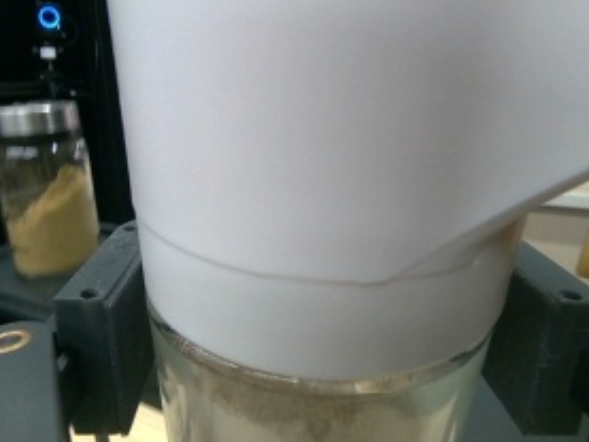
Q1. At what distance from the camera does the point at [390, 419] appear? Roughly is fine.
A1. About 7 cm

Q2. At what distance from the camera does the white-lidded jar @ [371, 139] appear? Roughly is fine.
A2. About 5 cm

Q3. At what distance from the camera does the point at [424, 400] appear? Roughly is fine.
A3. About 7 cm

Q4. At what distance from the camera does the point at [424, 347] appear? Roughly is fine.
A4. About 6 cm

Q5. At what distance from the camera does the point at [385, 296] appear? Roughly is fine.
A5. About 6 cm

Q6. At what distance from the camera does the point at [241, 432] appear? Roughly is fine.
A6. About 7 cm

